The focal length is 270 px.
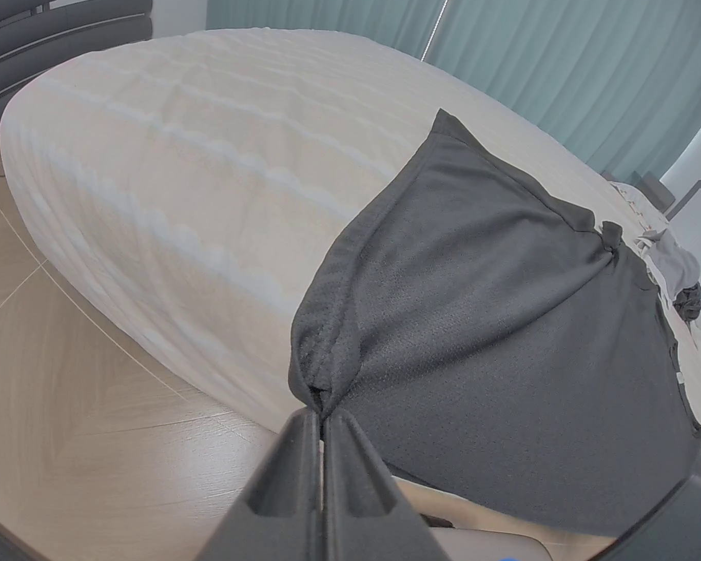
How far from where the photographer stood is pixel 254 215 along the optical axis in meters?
0.154

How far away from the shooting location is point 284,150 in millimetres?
194

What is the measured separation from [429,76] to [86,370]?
1.215 metres

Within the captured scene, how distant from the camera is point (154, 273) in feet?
0.519

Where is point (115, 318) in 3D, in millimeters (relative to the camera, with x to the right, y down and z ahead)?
(-284, 48, 249)

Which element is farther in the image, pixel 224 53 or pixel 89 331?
pixel 89 331

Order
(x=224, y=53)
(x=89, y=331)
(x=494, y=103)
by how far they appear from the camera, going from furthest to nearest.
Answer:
1. (x=494, y=103)
2. (x=89, y=331)
3. (x=224, y=53)

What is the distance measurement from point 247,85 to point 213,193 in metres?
0.209

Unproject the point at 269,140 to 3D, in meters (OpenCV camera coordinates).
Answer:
(-0.065, -0.115, 0.196)

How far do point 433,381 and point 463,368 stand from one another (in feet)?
0.066

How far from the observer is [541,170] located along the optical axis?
460mm

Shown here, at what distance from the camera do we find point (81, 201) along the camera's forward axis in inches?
5.78

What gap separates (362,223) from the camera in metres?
0.170

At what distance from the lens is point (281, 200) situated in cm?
16.5

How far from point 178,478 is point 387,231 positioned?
1.722 ft

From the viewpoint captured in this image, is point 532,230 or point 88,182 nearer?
point 88,182

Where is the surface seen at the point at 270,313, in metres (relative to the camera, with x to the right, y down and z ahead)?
(-0.045, 0.019, 0.145)

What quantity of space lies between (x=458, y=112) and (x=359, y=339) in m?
0.564

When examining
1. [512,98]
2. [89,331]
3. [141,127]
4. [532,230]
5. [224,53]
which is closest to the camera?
[141,127]

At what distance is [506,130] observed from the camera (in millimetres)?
574

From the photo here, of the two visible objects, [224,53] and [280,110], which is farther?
[224,53]

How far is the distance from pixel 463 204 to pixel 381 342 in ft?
0.475

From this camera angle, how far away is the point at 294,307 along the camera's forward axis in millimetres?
143
